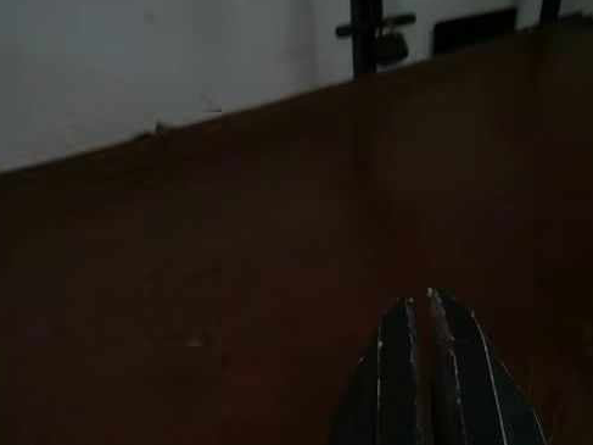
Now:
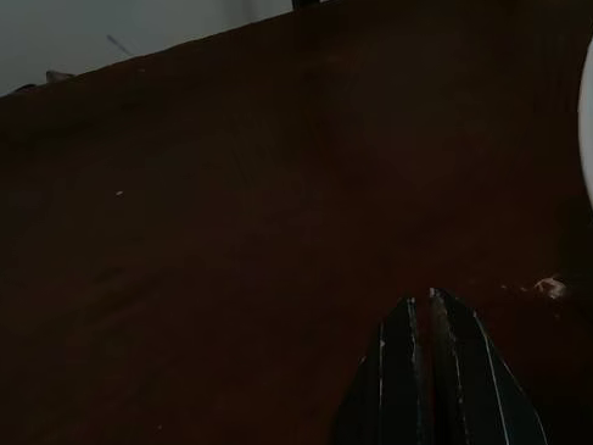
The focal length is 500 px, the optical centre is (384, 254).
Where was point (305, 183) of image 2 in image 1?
[433, 158]
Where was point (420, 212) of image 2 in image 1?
[505, 172]
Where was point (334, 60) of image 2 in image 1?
[431, 97]
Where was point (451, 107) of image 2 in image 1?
[514, 124]
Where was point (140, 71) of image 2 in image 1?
[303, 102]
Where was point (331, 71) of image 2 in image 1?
[431, 103]
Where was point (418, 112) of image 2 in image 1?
[493, 126]
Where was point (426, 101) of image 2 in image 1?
[497, 120]
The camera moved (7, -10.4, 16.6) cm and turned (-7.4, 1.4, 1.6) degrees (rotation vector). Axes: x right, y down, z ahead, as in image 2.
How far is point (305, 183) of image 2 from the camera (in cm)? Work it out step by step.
Match in image 1: (433, 158)
Lens distortion: small
With the camera's turn undone = (433, 158) rotated by (7.4, -1.4, -1.6) degrees = (418, 88)
Shift in x = 418 − 305 = 113 px
Pixels from centre = 418 − 384 = 34 px
Depth = (focal length × move right − pixels from centre × move ahead) / shift = (500 × 7 − 34 × 16.6) / 113 = (3500 − 564.4) / 113 = 2935.6 / 113 = 26.0 cm
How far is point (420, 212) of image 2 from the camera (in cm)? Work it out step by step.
Match in image 1: (505, 172)
Lens distortion: small
With the camera's turn undone = (505, 172) rotated by (7.4, -1.4, -1.6) degrees = (492, 101)
Shift in y = 101 − 212 = -111 px
Pixels from centre = 101 − 254 = -153 px
Depth = (focal length × move down − pixels from centre × move ahead) / shift = (500 × (-10.4) − (-153) × 16.6) / (-111) = (-5200 − (-2539.8)) / (-111) = -2660.2 / (-111) = 24.0 cm
